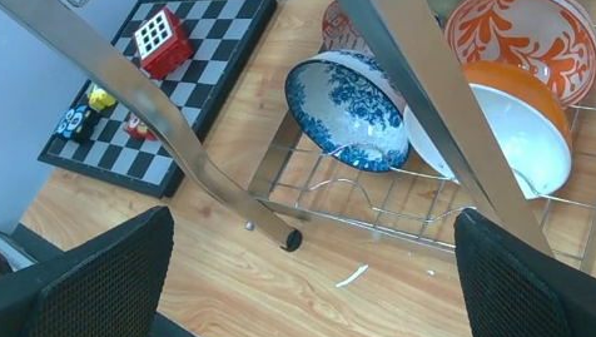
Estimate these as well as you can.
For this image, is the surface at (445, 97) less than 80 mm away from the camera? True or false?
false

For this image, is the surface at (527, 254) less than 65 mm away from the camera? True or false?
false

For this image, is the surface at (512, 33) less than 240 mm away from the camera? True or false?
false

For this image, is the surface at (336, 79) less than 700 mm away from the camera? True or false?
true

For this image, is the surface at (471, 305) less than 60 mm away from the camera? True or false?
false

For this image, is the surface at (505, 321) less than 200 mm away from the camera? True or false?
true

